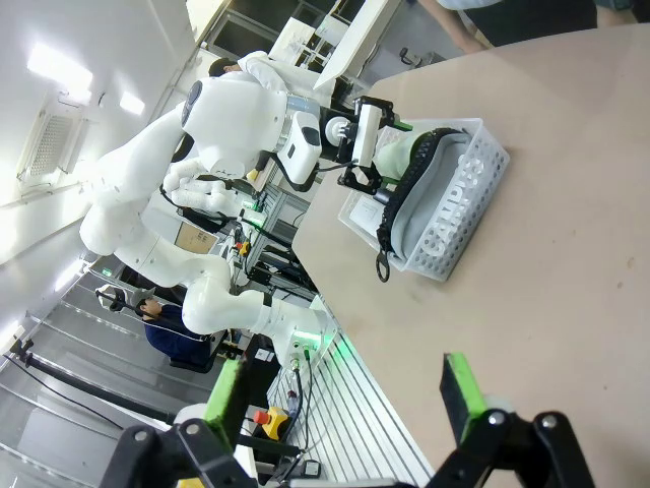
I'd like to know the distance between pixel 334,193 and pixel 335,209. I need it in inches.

3.2 inches

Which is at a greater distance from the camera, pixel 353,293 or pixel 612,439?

That would be pixel 353,293.

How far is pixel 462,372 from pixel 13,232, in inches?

Close to 129.4 inches.

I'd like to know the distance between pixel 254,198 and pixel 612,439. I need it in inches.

Roughly 97.9 inches in a straight line.

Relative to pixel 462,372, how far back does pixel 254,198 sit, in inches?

Roughly 93.9 inches.

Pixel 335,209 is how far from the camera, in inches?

It's about 36.9 inches away.

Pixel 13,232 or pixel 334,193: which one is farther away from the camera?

Pixel 13,232 is deeper.

